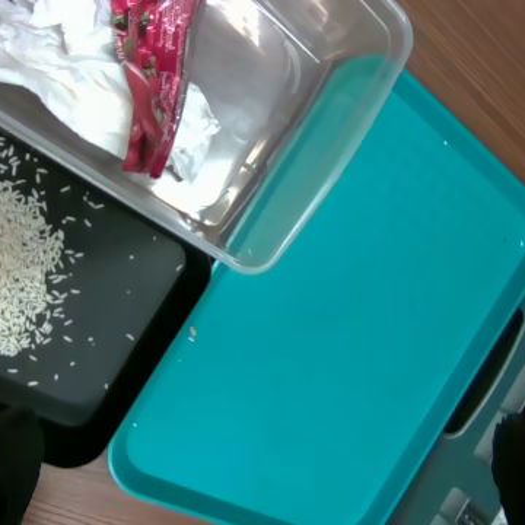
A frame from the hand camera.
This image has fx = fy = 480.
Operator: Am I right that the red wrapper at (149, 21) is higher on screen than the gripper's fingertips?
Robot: yes
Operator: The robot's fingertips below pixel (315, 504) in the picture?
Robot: no
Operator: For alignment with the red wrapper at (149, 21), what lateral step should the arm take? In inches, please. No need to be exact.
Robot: 3 inches to the left
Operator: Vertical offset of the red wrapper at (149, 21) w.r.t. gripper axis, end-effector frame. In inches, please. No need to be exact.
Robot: 3 inches up
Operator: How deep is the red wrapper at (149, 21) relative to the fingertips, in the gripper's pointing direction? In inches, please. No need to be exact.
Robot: 10 inches
